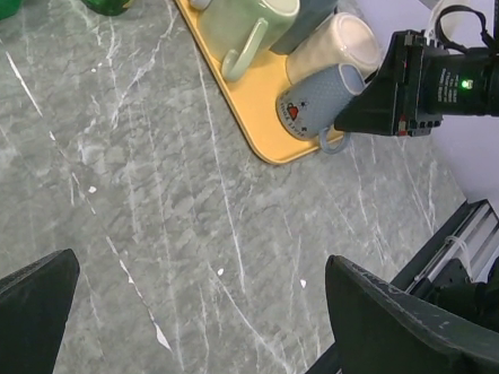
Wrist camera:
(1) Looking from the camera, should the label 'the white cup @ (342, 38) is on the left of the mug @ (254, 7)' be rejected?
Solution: Yes
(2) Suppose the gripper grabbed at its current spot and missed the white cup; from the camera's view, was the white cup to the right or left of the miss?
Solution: Right
